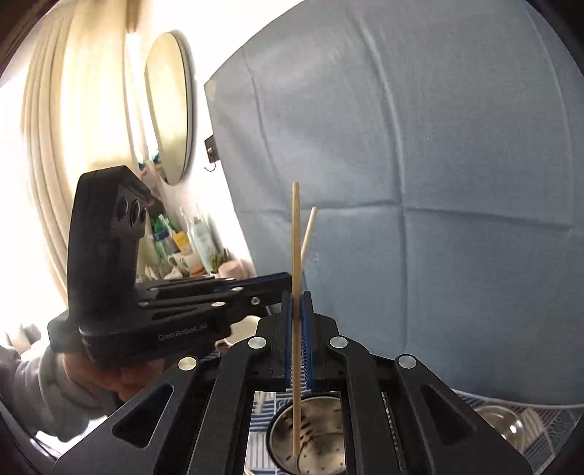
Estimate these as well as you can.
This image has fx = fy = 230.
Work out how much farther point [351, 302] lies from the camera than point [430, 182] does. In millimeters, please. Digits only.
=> 159
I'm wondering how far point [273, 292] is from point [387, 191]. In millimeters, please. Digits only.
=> 168
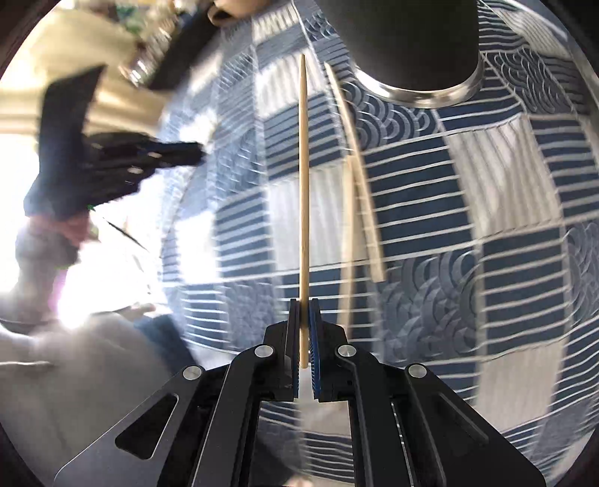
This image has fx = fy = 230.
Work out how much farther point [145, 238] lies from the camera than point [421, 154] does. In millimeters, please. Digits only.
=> 210
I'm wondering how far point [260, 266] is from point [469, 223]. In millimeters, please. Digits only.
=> 164
